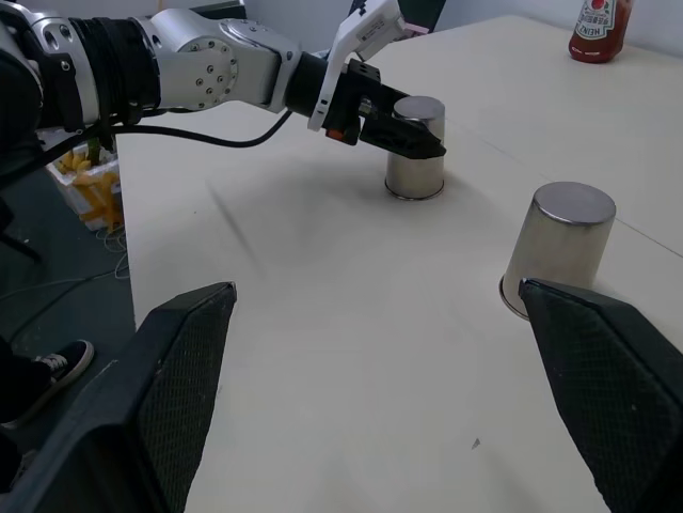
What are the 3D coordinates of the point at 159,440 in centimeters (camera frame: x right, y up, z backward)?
(-2.6, -2.7, -6.2)

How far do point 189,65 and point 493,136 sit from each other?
13.02 inches

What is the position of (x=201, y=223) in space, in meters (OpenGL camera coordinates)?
(-0.123, 0.029, -0.383)

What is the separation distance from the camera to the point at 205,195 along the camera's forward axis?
41.8cm

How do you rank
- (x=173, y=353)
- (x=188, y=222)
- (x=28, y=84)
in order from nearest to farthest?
(x=173, y=353) → (x=28, y=84) → (x=188, y=222)

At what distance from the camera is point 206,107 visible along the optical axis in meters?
0.315

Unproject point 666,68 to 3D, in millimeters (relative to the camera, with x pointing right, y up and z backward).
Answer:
(452, 256, -569)

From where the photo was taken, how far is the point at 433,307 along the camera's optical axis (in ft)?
0.955

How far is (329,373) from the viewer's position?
0.845 ft

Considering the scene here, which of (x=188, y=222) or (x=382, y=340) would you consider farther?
(x=188, y=222)

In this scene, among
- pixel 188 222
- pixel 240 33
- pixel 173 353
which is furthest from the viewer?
pixel 188 222

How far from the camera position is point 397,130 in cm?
31.9

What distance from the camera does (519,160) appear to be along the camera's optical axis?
16.76 inches

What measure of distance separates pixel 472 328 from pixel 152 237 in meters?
0.280

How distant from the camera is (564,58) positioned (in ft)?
2.042

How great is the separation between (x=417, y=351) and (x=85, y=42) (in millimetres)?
276

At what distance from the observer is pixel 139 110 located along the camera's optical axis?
28.5 centimetres

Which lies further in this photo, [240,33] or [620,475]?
[240,33]

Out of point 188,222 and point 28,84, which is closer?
point 28,84

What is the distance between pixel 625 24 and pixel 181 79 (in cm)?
61.8

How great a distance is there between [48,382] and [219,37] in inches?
47.11

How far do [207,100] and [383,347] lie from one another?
0.219 metres

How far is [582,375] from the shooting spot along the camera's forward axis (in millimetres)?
77
